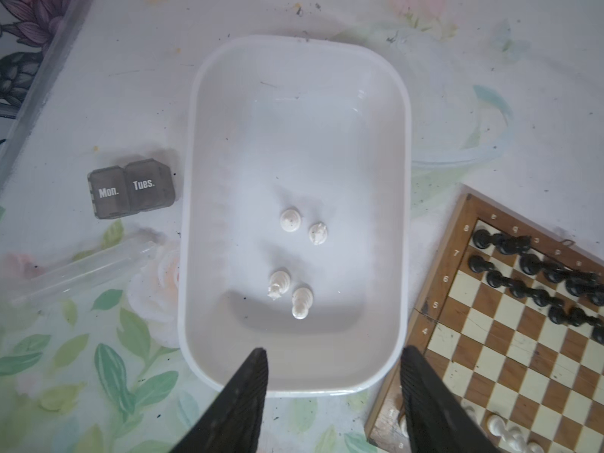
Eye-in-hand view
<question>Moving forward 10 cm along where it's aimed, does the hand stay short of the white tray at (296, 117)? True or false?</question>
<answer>true</answer>
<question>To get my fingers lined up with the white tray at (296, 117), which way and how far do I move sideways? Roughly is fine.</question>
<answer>4 cm to the left</answer>
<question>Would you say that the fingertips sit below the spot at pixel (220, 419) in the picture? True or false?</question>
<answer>false</answer>
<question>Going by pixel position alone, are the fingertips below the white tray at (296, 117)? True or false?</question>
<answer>true</answer>
